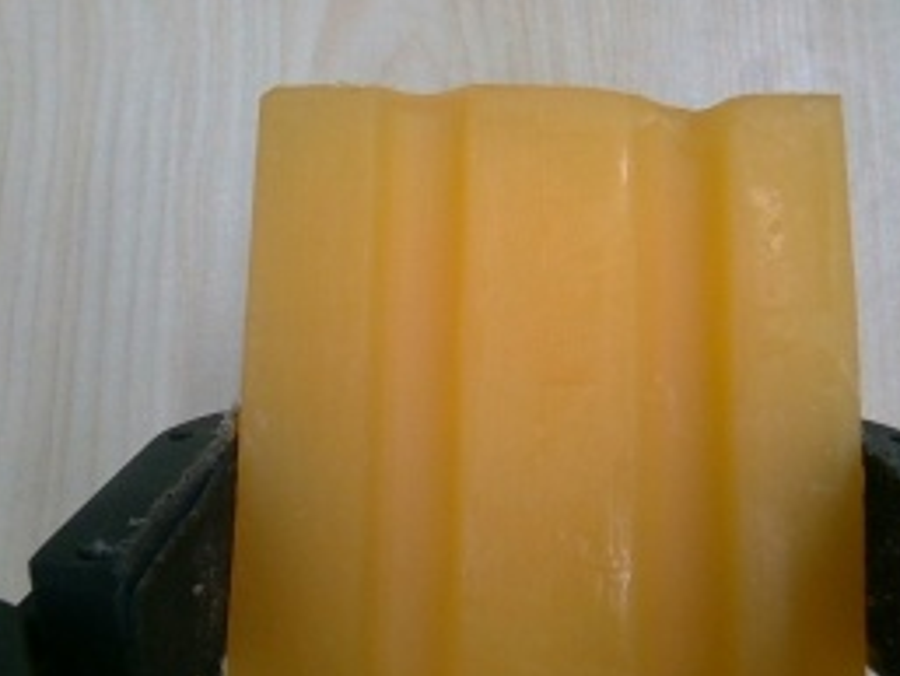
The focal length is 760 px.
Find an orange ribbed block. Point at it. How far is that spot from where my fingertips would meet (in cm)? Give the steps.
Where the fingertips would meet: pixel (527, 460), depth ≈ 11.4 cm
Orange ribbed block: pixel (548, 604), depth ≈ 7.2 cm
Ahead = object depth − fingertip depth = 7.2 − 11.4 = -4.2 cm
Right of the fingertips ≈ -0.1 cm
Down from the fingertips ≈ 1.1 cm
Straight-line distance = √(ahead² + right² + down²) = √((-4.2)² + (-0.1)² + 1.1²) = 4.3 cm
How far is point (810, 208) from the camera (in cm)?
7.7
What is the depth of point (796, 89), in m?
0.184
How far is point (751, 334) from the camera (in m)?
0.075
